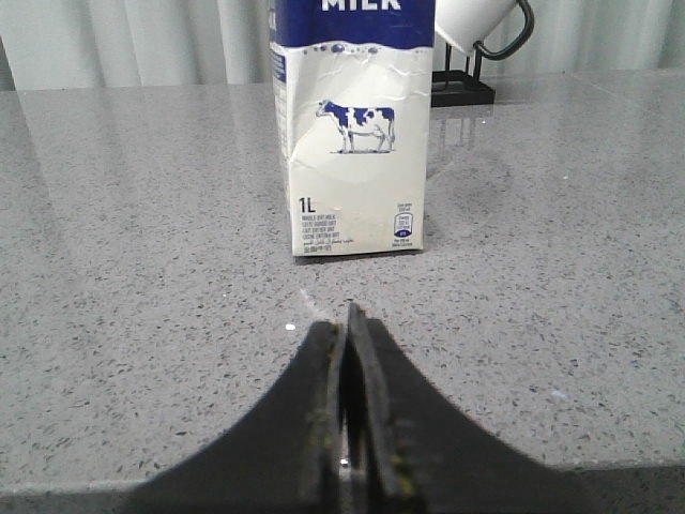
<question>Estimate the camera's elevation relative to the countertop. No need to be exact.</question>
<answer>It's 15 centimetres up.</answer>
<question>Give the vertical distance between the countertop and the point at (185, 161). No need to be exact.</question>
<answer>Its height is 0 centimetres.</answer>
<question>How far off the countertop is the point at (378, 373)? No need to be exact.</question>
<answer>Its height is 8 centimetres.</answer>
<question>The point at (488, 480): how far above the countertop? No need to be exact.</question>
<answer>It's 9 centimetres up.</answer>
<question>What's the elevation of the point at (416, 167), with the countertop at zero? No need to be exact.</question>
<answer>Its height is 5 centimetres.</answer>
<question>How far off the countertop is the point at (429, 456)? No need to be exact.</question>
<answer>It's 9 centimetres up.</answer>
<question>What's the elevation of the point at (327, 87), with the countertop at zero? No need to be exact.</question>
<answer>Its height is 9 centimetres.</answer>
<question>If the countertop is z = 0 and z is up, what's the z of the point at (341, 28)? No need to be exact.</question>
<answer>Its height is 12 centimetres.</answer>
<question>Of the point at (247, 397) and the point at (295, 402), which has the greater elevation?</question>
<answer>It's the point at (295, 402).</answer>
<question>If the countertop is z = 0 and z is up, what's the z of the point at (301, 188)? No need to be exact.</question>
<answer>It's 5 centimetres up.</answer>
